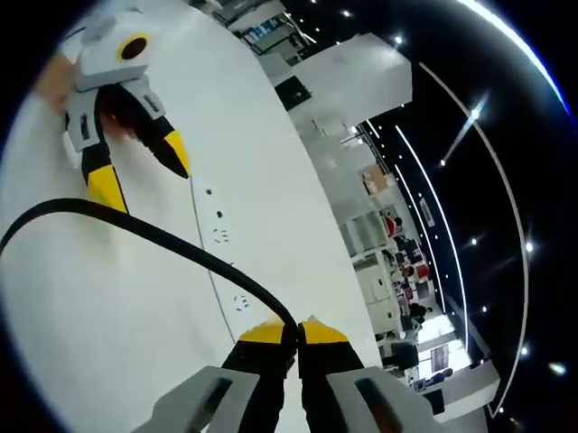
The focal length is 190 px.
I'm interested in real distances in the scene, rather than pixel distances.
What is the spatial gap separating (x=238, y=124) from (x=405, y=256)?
15.992ft

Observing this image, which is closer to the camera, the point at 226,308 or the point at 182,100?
the point at 226,308

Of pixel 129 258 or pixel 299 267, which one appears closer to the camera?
pixel 129 258

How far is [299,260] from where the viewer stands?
14.84 inches

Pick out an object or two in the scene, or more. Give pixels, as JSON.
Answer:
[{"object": "black data cable", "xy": [135, 225]}, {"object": "white desk", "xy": [108, 325]}]

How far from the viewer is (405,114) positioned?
3.335 m

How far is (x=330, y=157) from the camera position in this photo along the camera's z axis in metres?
0.916

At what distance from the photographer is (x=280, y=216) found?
14.96 inches

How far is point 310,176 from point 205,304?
614 mm

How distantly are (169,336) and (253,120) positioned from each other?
524 mm

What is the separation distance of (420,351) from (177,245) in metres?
6.248

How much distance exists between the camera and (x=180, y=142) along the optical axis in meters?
0.143

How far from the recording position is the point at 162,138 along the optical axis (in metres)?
0.124

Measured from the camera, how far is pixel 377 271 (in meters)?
1.863

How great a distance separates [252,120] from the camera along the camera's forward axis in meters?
0.460

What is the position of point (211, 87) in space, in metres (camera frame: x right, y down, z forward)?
(-0.193, -0.341, 0.338)

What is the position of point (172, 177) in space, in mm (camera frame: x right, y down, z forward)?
(-144, -62, 192)
